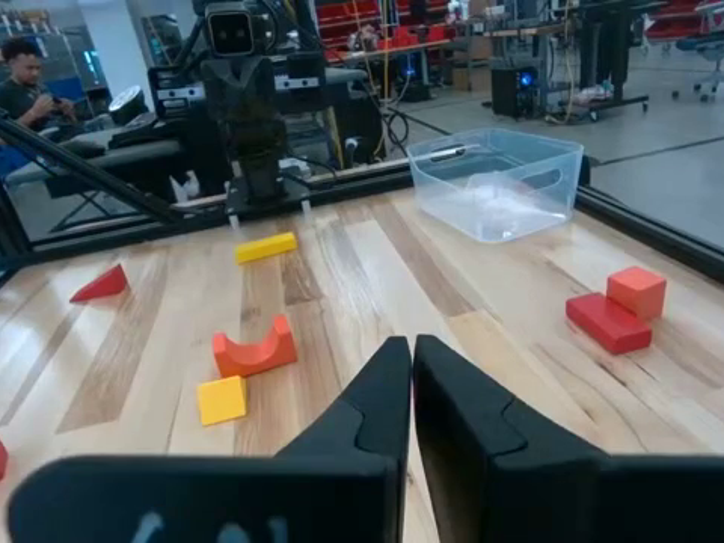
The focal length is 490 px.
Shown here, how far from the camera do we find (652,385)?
31.4cm

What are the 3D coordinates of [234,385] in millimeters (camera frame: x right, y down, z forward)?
(-93, 83, 355)

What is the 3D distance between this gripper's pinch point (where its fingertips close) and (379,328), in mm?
315

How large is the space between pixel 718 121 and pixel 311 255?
5.15 meters

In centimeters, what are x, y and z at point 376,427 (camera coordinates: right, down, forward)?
(0.2, 2.1, 6.4)

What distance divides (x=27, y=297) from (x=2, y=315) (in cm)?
4.0

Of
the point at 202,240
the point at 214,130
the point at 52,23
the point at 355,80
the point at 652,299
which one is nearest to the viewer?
the point at 652,299

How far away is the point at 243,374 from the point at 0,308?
0.39m

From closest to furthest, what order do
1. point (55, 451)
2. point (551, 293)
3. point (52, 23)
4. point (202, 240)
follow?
point (55, 451) → point (551, 293) → point (202, 240) → point (52, 23)

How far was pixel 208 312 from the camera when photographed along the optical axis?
19.44 inches

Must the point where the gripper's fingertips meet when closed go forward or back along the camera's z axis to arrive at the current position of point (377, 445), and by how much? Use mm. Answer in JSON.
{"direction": "back", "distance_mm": 50}

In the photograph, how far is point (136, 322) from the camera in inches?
19.54

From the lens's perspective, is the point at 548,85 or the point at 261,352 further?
the point at 548,85

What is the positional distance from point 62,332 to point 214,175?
684 mm

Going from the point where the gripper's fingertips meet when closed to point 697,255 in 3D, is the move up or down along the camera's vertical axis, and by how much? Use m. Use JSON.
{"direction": "up", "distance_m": 0.033}

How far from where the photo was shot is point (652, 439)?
27.5 cm

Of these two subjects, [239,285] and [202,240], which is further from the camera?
[202,240]

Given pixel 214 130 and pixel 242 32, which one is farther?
pixel 214 130

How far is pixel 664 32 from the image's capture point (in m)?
5.37

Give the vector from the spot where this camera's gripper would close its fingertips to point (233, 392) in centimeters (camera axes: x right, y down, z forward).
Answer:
(-10.5, 6.8, 24.3)

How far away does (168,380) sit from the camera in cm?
39.6

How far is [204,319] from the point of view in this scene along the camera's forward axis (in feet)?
1.58

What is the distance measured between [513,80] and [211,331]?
16.651 feet

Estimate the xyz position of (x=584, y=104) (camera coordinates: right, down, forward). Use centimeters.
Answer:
(228.3, -171.0, 497.1)

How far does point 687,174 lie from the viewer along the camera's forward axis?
3.30 metres

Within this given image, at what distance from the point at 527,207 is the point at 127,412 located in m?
0.44

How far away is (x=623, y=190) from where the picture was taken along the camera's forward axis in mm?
3187
